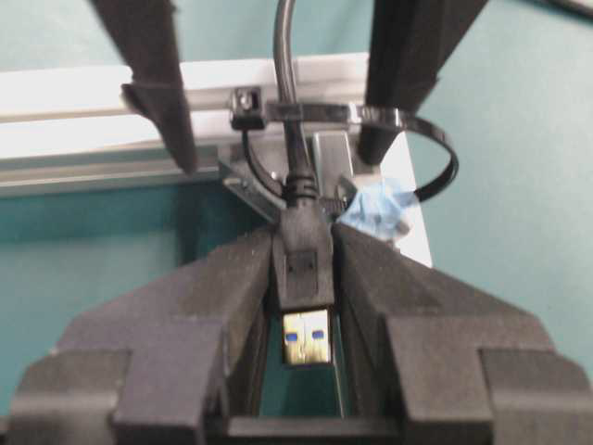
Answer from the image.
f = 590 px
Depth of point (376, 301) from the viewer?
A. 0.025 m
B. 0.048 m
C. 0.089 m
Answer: C. 0.089 m
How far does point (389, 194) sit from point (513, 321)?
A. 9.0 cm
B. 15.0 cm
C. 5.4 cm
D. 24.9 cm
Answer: A. 9.0 cm
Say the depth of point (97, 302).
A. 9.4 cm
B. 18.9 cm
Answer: B. 18.9 cm
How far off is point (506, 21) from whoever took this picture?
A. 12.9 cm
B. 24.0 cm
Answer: B. 24.0 cm
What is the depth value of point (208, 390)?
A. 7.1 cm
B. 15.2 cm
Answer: A. 7.1 cm
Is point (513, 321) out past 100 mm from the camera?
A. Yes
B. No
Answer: B. No
